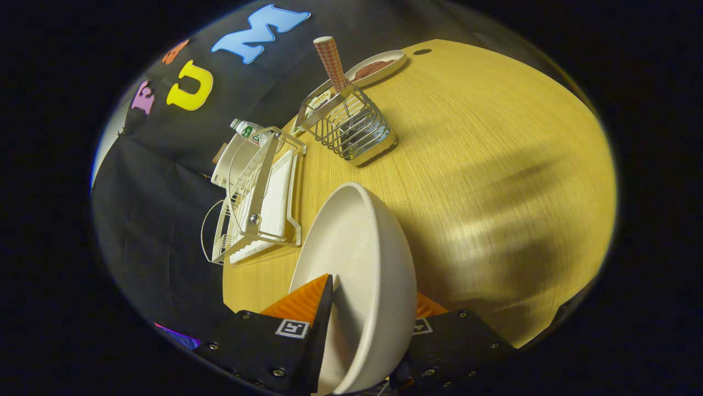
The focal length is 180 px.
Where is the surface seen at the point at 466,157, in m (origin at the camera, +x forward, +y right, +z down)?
(0.134, 0.098, -0.049)

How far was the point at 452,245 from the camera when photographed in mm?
121

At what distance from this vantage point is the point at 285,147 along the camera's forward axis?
0.477 metres

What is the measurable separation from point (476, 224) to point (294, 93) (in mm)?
762

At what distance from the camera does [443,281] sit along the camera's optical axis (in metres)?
0.116

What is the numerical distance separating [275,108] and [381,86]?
52.5 cm

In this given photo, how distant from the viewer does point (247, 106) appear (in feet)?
1.806

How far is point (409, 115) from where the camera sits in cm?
20.3

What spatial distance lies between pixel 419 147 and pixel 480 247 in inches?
5.05

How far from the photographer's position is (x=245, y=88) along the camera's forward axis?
467 mm

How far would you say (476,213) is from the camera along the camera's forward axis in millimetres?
116

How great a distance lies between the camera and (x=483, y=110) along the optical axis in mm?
131

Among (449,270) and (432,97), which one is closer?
(449,270)

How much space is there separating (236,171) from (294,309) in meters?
0.539

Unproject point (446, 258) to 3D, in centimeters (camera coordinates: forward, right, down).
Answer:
(12.2, 6.9, 4.7)

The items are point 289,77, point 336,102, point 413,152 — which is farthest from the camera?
point 289,77

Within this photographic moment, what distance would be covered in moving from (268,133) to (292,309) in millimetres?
549

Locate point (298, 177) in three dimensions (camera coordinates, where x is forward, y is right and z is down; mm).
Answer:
(322, -109, -58)

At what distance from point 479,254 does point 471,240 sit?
1.4cm

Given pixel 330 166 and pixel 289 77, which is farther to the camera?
pixel 289 77

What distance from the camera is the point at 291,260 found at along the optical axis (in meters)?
0.254

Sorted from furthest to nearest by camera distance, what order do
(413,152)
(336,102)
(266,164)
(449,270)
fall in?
(266,164)
(413,152)
(336,102)
(449,270)

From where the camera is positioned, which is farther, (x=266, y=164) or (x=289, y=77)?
(x=289, y=77)
